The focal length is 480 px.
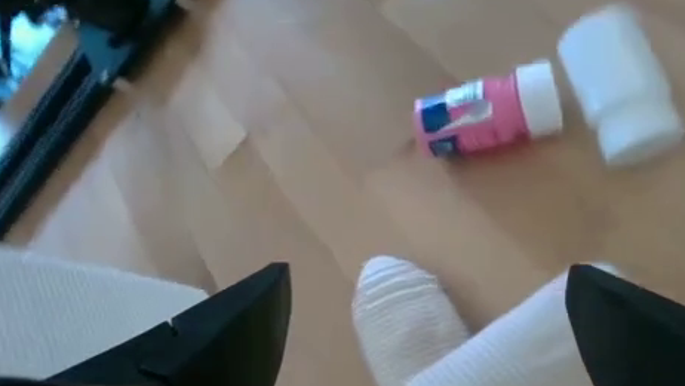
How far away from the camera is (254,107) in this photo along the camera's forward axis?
41.6cm

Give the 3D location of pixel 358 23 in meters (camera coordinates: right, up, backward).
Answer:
(0.013, 0.134, -0.382)

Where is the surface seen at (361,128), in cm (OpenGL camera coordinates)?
(1.4, 4.7, -35.4)

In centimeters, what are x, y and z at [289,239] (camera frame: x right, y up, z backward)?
(-3.9, -3.5, -36.0)

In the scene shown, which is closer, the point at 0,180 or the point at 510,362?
the point at 510,362

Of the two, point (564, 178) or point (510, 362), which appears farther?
point (564, 178)

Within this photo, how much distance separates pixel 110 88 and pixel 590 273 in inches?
21.71

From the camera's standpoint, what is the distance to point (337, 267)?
1.093ft

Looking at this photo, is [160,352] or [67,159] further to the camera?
[67,159]

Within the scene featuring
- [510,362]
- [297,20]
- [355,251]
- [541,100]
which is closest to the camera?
[510,362]

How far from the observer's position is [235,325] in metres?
0.079

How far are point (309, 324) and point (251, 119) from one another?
182 millimetres

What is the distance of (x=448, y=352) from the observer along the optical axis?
23.7 cm

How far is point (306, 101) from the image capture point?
0.388 m

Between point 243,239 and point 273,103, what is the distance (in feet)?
0.379

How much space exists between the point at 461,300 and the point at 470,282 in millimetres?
12

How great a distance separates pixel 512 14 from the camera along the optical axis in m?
0.316

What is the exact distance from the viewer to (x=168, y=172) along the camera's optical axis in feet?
1.474

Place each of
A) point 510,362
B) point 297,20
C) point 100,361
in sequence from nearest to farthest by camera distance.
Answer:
point 100,361, point 510,362, point 297,20

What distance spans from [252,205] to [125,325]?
13.9cm

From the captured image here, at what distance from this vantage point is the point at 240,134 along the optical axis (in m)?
0.415

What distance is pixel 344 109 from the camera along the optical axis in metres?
0.366

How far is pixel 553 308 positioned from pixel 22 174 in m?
0.597
